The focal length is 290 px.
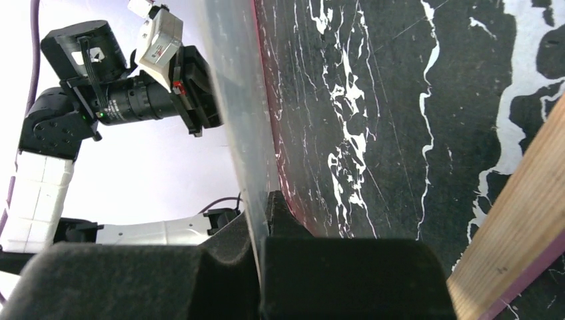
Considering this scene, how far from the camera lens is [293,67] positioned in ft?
0.848

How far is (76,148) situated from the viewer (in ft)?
1.175

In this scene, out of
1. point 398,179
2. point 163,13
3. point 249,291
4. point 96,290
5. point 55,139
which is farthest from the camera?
point 55,139

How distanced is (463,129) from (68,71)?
387 millimetres

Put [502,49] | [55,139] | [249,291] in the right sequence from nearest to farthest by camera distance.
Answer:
[249,291]
[502,49]
[55,139]

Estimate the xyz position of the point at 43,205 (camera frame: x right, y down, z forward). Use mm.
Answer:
(-324, 58, 386)

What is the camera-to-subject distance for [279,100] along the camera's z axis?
33.2cm

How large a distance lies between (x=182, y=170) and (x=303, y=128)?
649mm

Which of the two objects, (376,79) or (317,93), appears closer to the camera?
(376,79)

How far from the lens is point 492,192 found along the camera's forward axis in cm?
10.7

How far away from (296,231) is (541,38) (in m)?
0.087

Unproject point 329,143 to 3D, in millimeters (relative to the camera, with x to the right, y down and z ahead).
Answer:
(38, -16, 236)

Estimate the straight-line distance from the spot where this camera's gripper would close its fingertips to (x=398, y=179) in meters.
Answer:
0.074

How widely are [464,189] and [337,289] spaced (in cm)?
11.3

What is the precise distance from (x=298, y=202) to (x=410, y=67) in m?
0.297

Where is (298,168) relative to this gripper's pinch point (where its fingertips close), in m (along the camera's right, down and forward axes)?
(0.027, -0.011, 0.197)

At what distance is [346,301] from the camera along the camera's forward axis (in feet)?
0.098

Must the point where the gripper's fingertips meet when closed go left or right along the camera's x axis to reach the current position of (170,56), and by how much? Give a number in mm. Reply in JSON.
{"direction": "left", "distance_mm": 109}

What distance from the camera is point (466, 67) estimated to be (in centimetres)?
10.2

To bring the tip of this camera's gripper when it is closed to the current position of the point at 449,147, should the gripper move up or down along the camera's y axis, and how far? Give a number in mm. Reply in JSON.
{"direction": "up", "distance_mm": 24}

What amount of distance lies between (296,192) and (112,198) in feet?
2.161

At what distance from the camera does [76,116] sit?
33.4 cm

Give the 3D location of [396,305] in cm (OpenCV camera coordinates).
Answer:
(1.2, 1.5, 3.0)

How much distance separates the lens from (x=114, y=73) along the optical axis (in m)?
0.336

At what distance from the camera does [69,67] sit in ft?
1.046

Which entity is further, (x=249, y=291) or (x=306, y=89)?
(x=306, y=89)

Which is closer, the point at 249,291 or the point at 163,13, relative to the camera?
the point at 249,291
